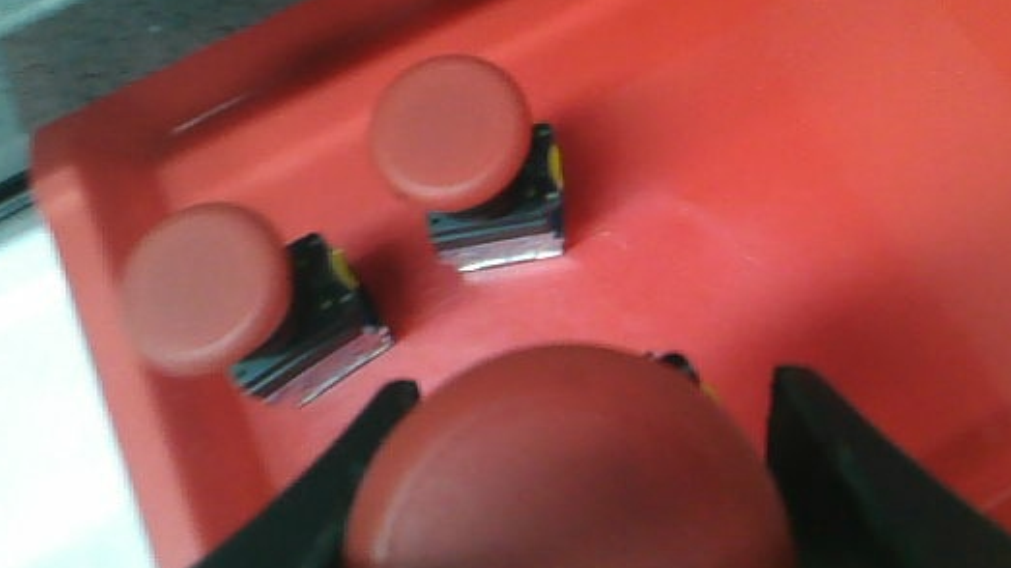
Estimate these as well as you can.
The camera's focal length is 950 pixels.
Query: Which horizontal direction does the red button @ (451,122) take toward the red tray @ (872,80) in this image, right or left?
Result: right
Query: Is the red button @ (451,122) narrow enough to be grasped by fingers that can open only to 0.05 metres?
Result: Yes.
